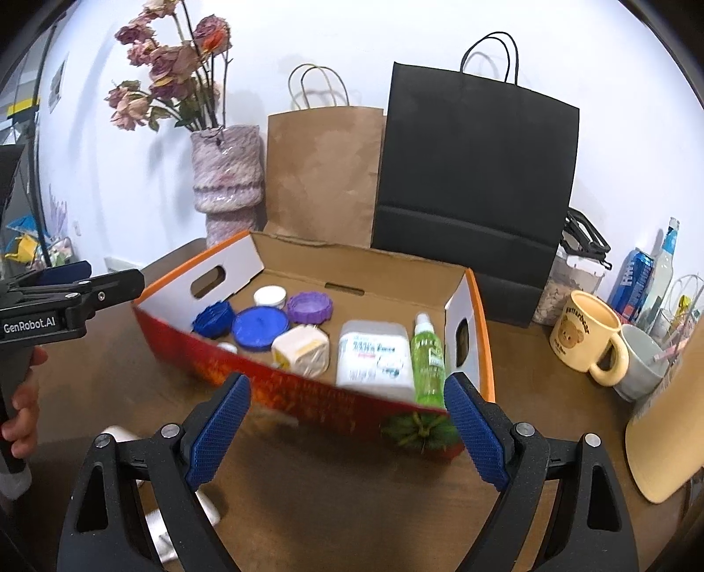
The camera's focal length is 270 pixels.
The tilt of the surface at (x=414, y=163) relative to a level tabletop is 87°.
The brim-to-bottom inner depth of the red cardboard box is 6.8 centimeters.
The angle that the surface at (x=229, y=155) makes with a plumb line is 1°.
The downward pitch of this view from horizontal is 30°.
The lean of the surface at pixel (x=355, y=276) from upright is 0°.
